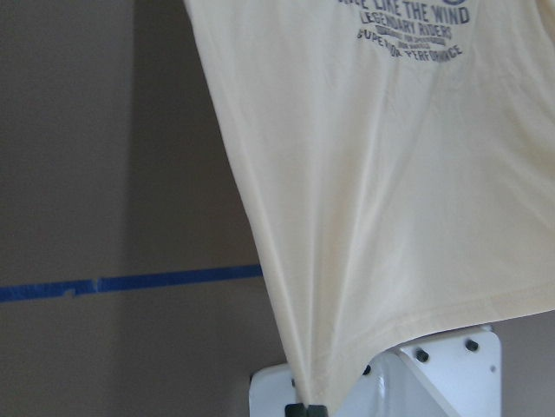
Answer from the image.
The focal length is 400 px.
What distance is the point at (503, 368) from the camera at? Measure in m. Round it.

0.38 m

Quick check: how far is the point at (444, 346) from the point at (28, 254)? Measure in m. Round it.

0.33 m

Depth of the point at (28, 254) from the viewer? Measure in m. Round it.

0.26 m

